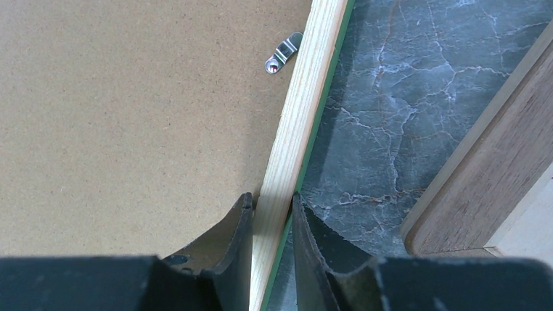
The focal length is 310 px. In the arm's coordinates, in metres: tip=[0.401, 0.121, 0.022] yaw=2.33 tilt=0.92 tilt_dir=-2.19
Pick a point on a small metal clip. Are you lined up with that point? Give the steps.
Small metal clip: at (287, 47)
Spot straight below the gripper: (273, 200)
Error right in the image: about 0.008 m
Error up in the image: about 0.071 m
Image right, in the arm's axes = (cos(yaw), sin(yaw)) = (cos(2.33), sin(2.33)) = (-0.688, 0.725)
Image up, in the arm's axes = (-sin(yaw), cos(yaw)) = (-0.725, -0.688)
Move = error right * image right + error up * image up = 0.008 * (-0.688, 0.725) + 0.071 * (-0.725, -0.688) = (-0.057, -0.043) m
Target = tip + move = (0.401, 0.121) + (-0.057, -0.043) = (0.344, 0.078) m
Length of the move = sqrt((-0.057)^2 + (-0.043)^2) = 0.071 m
Lined up (within 0.02 m)? 0.071 >= 0.02, so no
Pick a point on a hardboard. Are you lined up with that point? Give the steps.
Hardboard: at (127, 98)
Spot straight below the gripper: (273, 200)
Error right in the image: about -0.083 m
Error up in the image: about 0.054 m
Image right, in the arm's axes = (cos(yaw), sin(yaw)) = (cos(2.33), sin(2.33)) = (-0.688, 0.725)
Image up, in the arm's axes = (-sin(yaw), cos(yaw)) = (-0.725, -0.688)
Move = error right * image right + error up * image up = -0.083 * (-0.688, 0.725) + 0.054 * (-0.725, -0.688) = (0.018, -0.097) m
Target = tip + move = (0.401, 0.121) + (0.018, -0.097) = (0.419, 0.024) m
Length of the move = sqrt(0.018^2 + (-0.097)^2) = 0.099 m
Lined up (within 0.02 m)? 0.099 >= 0.02, so no
